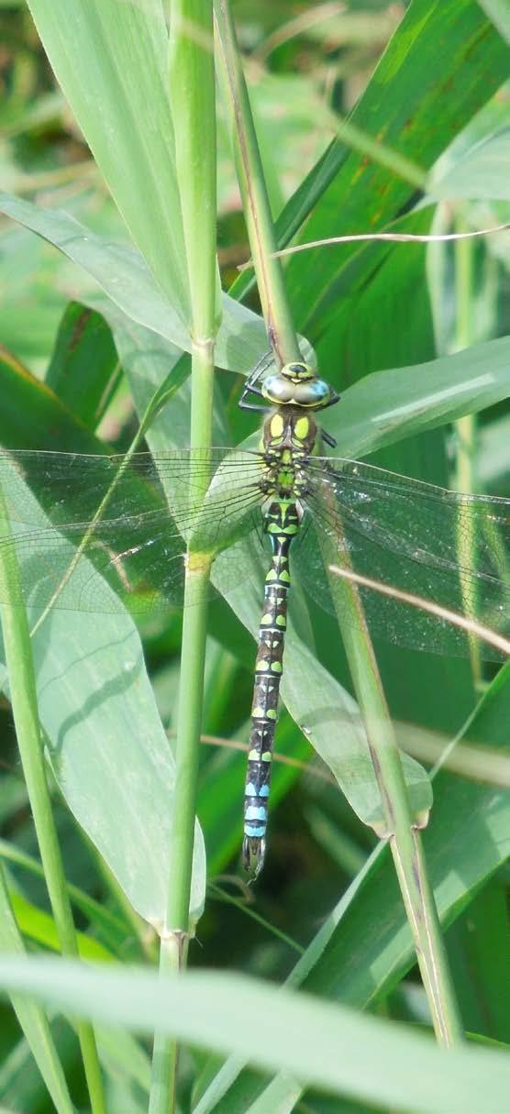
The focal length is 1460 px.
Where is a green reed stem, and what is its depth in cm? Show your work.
Location: (467, 421)
Endpoints: (460, 221), (477, 685)
Size in pixels = √((477 - 460)² + (685 - 221)²) = 464 px
Physical size ≈ 7.2 cm
Depth = focal length × physical size / size in pixels = 1460 × 7.2 / 464 = 22.7 cm
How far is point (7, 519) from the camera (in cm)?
15.9
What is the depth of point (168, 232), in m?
0.147
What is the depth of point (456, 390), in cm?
15.0
